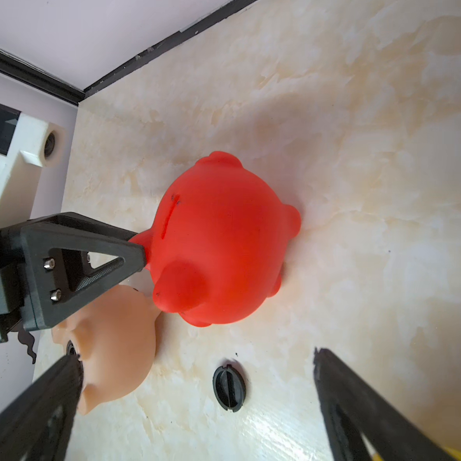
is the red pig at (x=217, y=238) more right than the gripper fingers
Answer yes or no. Yes
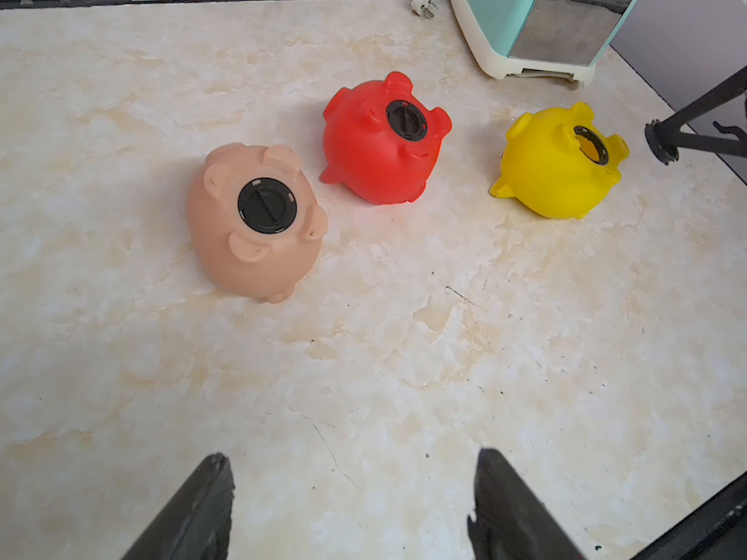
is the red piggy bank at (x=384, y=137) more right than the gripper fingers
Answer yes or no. Yes
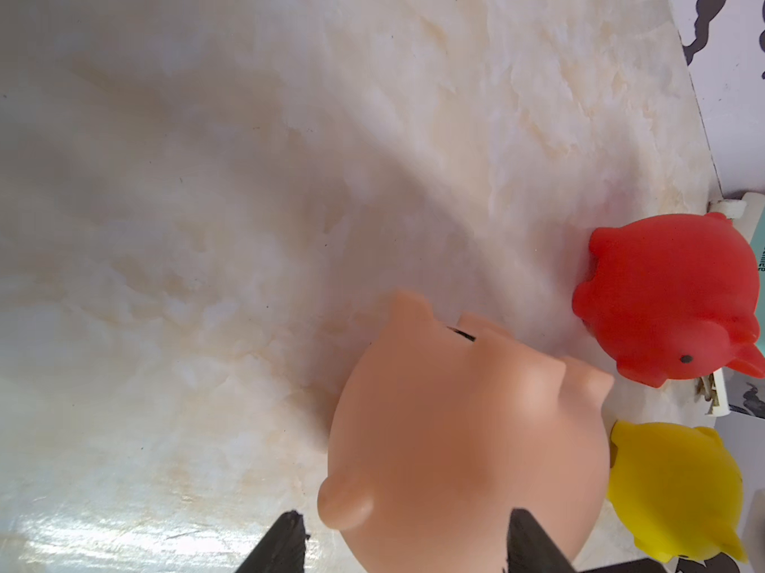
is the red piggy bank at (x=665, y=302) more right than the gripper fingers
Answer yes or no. Yes
